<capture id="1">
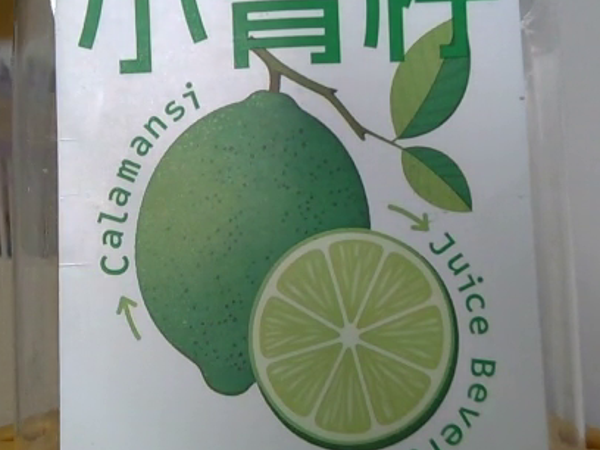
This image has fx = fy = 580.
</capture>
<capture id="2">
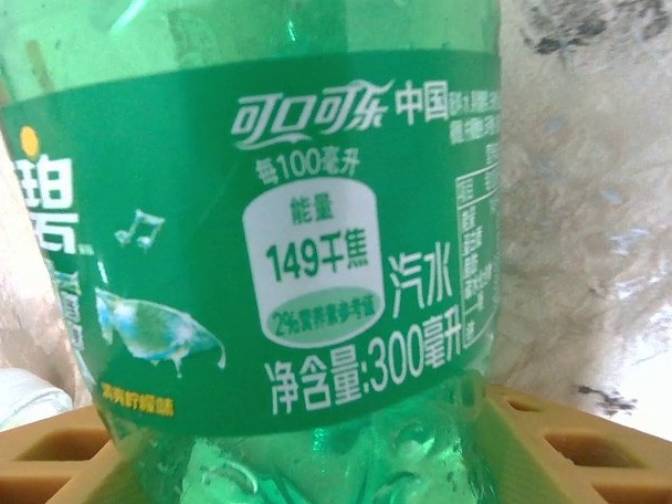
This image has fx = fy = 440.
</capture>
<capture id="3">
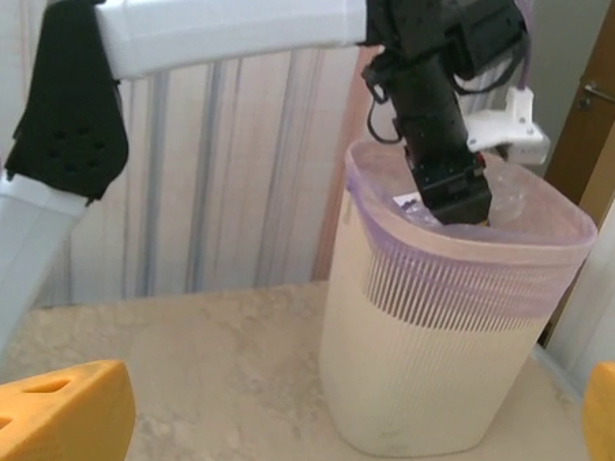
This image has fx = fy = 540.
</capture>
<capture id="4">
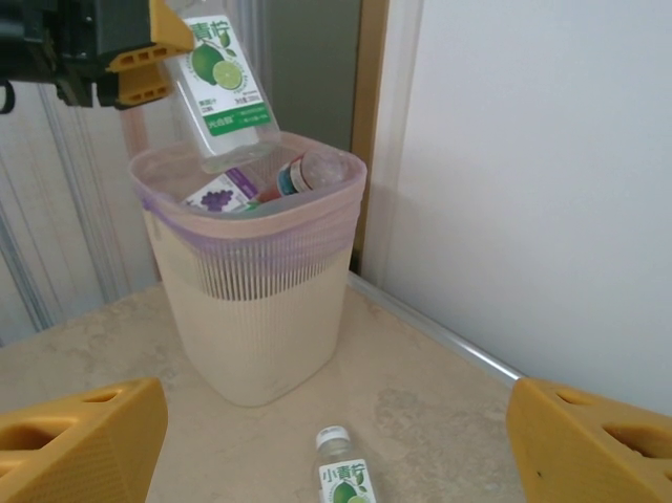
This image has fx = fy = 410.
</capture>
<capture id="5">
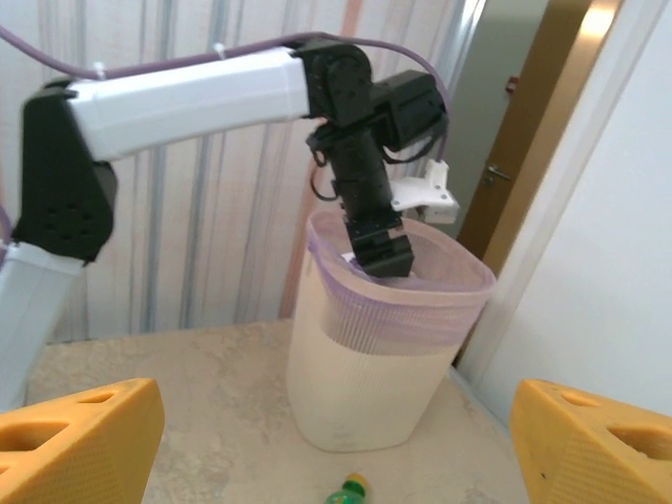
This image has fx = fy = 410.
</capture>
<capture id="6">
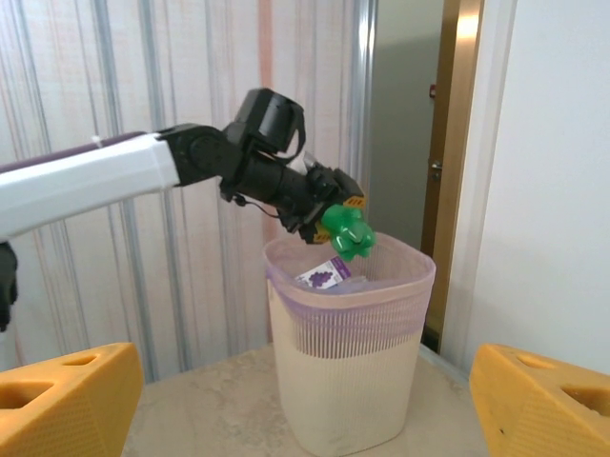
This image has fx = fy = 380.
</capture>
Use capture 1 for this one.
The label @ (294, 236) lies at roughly 62 millimeters from the camera.
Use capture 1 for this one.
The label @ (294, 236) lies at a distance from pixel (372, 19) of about 25 millimeters.
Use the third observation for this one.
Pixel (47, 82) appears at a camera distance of 338 millimeters.
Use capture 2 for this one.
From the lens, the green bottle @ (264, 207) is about 47 millimeters away.
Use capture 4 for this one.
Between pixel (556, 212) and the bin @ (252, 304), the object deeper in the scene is pixel (556, 212).
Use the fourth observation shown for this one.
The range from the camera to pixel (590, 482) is 65 millimeters.
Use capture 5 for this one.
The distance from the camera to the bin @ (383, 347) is 516 millimeters.
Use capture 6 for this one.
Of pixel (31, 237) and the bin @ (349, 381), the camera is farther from pixel (31, 237).
